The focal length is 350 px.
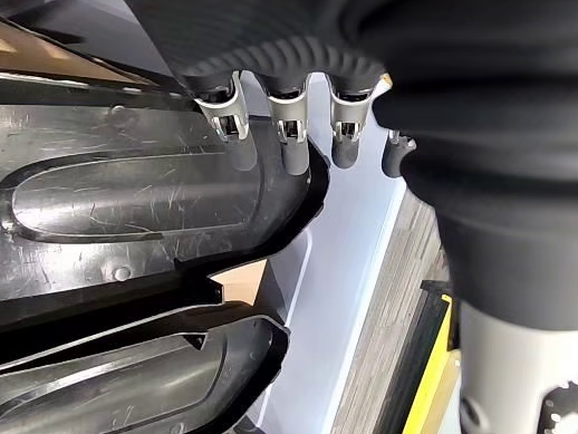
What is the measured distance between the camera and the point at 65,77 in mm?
190

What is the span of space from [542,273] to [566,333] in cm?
1.1

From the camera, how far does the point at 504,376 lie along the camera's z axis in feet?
0.190

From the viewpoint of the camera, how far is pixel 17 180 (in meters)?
0.203

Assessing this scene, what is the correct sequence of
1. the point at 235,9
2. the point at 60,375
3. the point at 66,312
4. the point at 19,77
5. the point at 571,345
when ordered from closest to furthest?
the point at 571,345, the point at 235,9, the point at 19,77, the point at 66,312, the point at 60,375

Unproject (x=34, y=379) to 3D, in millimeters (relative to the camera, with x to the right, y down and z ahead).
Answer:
(-168, 108, 237)

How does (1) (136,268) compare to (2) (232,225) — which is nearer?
(1) (136,268)

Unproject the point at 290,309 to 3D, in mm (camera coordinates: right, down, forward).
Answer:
(2, 111, 412)

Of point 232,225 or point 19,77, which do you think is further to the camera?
point 232,225

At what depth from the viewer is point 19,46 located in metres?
0.198

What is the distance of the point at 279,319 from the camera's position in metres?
0.400

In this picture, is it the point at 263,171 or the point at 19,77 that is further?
the point at 263,171

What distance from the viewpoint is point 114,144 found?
233 millimetres

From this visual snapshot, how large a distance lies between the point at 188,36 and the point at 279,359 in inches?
14.91

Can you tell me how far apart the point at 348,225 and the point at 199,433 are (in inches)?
10.38

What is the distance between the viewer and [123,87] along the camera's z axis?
0.706 ft

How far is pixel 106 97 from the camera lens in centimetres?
21.7

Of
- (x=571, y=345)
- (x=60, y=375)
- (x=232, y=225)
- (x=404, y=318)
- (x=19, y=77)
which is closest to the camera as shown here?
(x=571, y=345)

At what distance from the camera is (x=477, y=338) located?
0.198 feet

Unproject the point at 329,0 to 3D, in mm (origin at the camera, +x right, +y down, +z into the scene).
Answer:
(7, -36, 60)

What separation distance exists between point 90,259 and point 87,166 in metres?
0.061

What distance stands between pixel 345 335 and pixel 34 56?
343 millimetres

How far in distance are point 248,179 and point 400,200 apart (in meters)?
0.162
